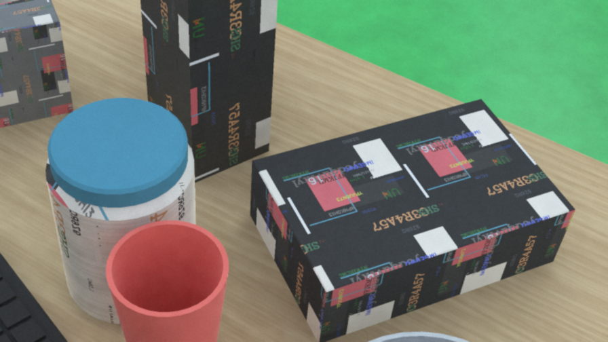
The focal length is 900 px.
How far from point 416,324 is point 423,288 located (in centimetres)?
2.8

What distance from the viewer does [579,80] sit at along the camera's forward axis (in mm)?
1830

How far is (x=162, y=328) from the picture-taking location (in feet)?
1.57

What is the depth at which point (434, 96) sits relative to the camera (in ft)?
2.54

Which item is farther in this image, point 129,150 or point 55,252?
point 55,252

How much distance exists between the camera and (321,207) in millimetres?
596

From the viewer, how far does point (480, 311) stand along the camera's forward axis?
24.35 inches

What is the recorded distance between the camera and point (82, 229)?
52.2cm

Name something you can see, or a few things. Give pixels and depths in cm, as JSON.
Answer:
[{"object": "box", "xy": [404, 216], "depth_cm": 59.5}, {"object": "jar", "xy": [114, 186], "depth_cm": 50.1}]

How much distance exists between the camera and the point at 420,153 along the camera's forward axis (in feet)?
2.09

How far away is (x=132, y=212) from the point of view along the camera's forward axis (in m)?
0.51

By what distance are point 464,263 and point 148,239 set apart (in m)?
0.21

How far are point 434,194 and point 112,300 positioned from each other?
0.22m

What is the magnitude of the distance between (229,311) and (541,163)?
0.938ft

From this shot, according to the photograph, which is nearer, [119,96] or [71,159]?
[71,159]

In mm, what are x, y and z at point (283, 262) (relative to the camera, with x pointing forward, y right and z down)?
(617, -14, 63)

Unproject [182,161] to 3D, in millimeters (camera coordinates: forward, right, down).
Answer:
(523, -70, -5)

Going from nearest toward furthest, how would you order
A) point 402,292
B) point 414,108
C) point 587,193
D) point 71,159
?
point 71,159
point 402,292
point 587,193
point 414,108
